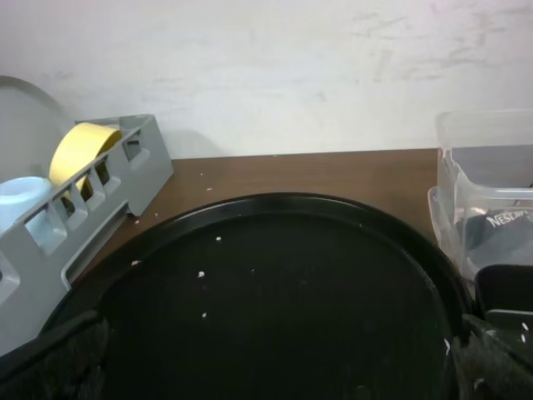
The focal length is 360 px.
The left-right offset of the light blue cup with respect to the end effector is 27 cm left.
